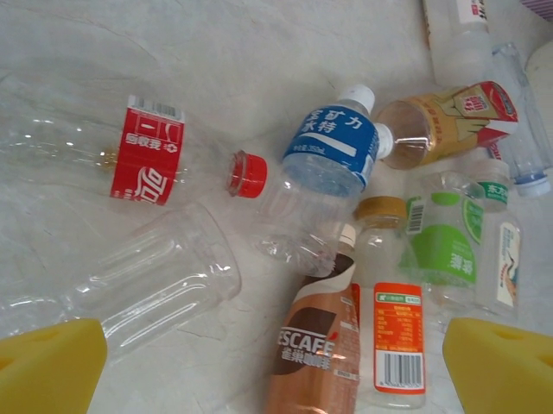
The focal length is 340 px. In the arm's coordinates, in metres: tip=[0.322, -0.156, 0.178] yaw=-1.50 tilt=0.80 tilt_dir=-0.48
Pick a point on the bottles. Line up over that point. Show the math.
Bottles: at (328, 164)
Going straight down, the gripper lands at: (162, 302)
Error right in the picture ≈ 0.095 m
Error up in the picture ≈ 0.094 m
Picture right, in the arm's axes = (cos(yaw), sin(yaw)) = (cos(-1.50), sin(-1.50)) = (0.071, -0.997)
Picture up, in the arm's axes = (-sin(yaw), cos(yaw)) = (0.997, 0.071)
Move = error right × picture right + error up × picture up = 0.095 × (0.071, -0.997) + 0.094 × (0.997, 0.071) = (0.100, -0.088) m
New position = tip + move = (0.322, -0.156) + (0.100, -0.088) = (0.422, -0.244) m
Distance to move = √(0.100² + (-0.088)²) = 0.133 m
Already lined up (within 0.02 m)? 0.133 ≥ 0.02, so no
